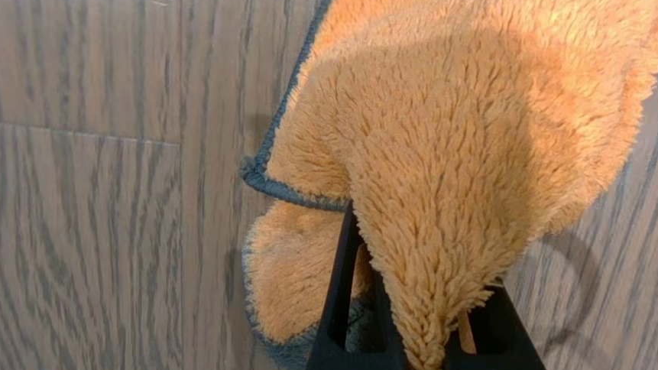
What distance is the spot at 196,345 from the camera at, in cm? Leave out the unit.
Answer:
19.5
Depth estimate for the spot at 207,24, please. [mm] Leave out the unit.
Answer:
163
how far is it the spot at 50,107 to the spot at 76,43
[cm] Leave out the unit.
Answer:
2.4
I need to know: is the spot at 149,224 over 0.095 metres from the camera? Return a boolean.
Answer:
True
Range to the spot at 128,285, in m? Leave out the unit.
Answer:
0.190
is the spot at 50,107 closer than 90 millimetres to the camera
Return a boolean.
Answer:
False
